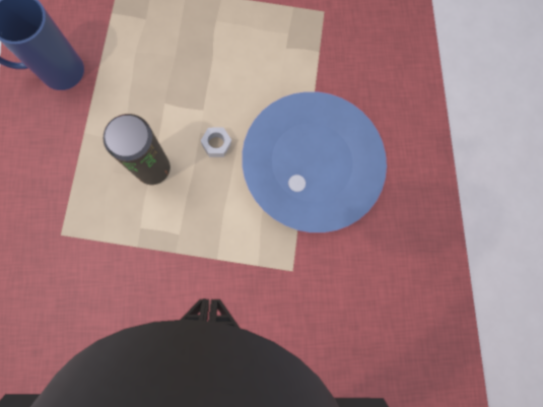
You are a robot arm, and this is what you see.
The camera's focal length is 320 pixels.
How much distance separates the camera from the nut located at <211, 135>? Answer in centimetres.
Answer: Approximately 45.8 centimeters.
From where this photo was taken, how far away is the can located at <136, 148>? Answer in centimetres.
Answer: Depth: 31.8 centimeters.
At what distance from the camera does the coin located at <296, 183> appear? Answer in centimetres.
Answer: Estimated at 47.4 centimeters.
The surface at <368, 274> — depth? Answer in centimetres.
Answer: 47.7 centimeters.
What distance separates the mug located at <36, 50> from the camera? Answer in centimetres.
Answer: It's roughly 35.6 centimeters from the lens.
